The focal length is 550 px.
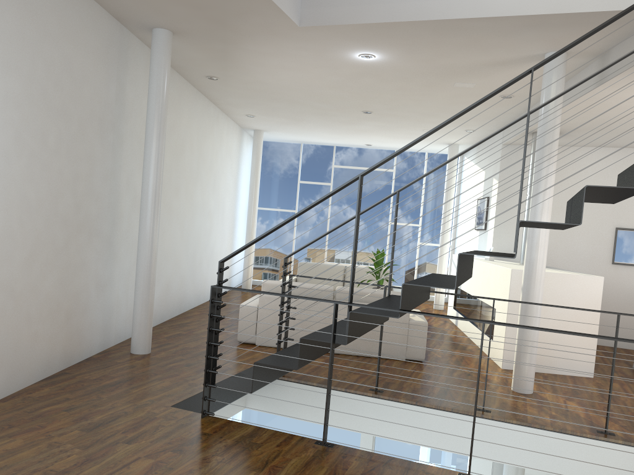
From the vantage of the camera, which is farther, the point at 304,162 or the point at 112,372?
the point at 304,162

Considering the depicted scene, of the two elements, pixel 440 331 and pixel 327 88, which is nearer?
pixel 327 88

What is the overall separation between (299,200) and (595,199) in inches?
256

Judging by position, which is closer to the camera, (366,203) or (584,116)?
(584,116)

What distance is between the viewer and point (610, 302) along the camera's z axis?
609 cm

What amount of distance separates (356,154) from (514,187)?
320 centimetres

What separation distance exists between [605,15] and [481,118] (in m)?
2.94

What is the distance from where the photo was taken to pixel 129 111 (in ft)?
13.8

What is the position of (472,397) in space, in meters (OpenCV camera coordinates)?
(1.05, 0.98, 3.70)

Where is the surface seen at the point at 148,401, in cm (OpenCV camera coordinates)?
(-95, 85, 310)

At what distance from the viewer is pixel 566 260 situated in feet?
20.5

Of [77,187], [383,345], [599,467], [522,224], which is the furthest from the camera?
[383,345]

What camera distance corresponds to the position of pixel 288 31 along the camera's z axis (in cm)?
383

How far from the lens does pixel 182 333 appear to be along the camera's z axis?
497 centimetres

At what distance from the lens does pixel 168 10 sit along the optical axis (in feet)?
11.9

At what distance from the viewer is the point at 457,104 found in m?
5.52

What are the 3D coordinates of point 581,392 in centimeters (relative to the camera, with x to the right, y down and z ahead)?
(195, 104, 406)

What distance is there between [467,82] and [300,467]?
361cm

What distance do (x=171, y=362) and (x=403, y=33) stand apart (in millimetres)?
2803

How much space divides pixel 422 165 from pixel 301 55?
195 inches

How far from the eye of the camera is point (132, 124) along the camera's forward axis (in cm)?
429

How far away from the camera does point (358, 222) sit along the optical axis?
8.84ft

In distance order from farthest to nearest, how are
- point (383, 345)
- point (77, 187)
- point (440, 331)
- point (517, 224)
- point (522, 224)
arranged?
point (440, 331), point (383, 345), point (77, 187), point (522, 224), point (517, 224)
